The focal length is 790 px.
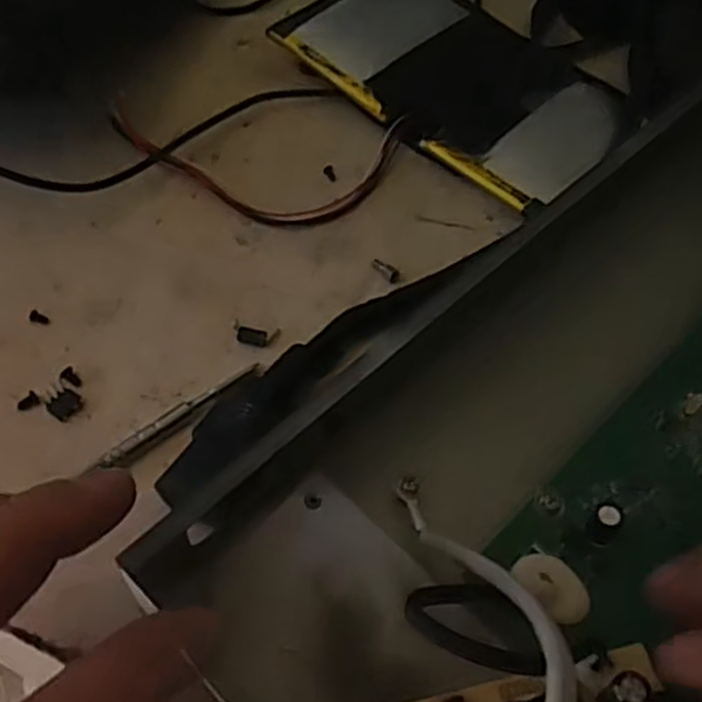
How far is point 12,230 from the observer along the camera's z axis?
0.283 m

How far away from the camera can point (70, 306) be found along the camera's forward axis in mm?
265

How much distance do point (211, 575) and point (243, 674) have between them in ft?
0.086

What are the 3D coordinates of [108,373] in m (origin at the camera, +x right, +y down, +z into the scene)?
(-0.077, 0.007, 0.251)

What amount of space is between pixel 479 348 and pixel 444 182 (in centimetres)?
8.1

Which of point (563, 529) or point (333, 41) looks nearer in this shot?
point (563, 529)

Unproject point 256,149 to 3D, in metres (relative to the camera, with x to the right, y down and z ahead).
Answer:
(-0.037, -0.079, 0.312)

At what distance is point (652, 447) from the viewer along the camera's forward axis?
236 mm

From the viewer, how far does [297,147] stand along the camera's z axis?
31.4 cm

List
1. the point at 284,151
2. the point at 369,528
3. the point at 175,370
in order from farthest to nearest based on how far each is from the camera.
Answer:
the point at 284,151
the point at 175,370
the point at 369,528

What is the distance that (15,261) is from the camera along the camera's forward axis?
274mm

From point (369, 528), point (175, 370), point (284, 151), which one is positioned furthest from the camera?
point (284, 151)

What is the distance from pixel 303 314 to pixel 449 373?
0.184 ft

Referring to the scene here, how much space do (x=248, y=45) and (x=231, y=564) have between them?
9.30 inches

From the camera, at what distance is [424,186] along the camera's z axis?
0.301m

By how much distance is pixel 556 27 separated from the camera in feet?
1.192

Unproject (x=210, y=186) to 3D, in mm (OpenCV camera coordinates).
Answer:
(-53, -62, 298)

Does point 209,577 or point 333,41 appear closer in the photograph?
point 209,577

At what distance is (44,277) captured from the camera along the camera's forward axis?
0.270 metres

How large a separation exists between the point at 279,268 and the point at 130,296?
5.3 centimetres

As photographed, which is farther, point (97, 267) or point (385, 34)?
point (385, 34)

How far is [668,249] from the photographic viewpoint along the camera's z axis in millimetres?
279

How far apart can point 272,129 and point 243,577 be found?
185 millimetres
